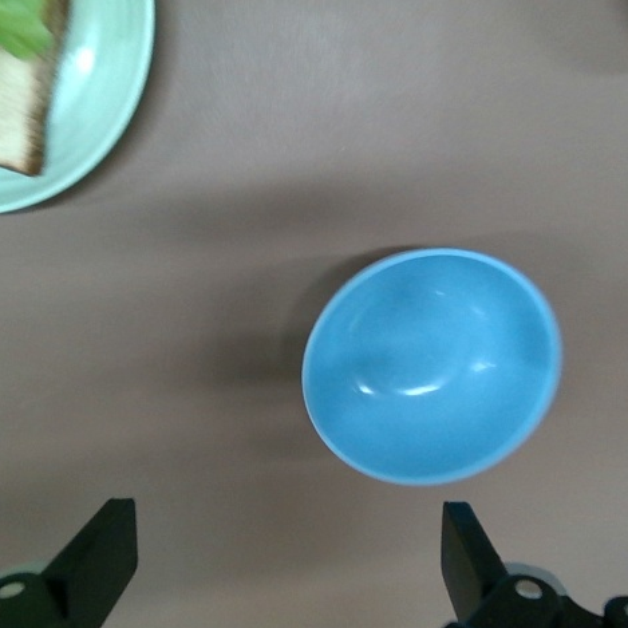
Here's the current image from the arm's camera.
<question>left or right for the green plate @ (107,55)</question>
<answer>left</answer>
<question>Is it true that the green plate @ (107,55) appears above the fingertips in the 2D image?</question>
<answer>yes</answer>
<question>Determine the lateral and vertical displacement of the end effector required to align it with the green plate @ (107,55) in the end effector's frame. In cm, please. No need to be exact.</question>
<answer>9 cm to the left; 18 cm up</answer>
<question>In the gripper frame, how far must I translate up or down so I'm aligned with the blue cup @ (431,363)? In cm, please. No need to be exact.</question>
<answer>2 cm up</answer>
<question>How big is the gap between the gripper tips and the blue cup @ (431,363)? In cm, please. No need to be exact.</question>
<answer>about 17 cm</answer>
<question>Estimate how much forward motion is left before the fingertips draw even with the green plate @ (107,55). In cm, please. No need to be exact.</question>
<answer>about 10 cm</answer>
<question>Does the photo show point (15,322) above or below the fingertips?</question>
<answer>above</answer>
